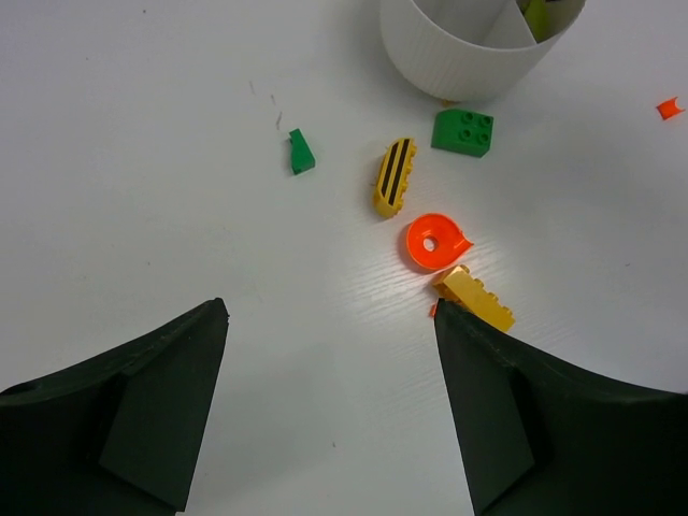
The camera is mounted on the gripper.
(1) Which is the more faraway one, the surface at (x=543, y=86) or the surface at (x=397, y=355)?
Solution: The surface at (x=543, y=86).
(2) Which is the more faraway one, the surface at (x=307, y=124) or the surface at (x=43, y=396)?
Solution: The surface at (x=307, y=124).
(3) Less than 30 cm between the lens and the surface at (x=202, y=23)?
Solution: No.
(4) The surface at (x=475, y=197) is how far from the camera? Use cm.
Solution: About 37.4 cm.
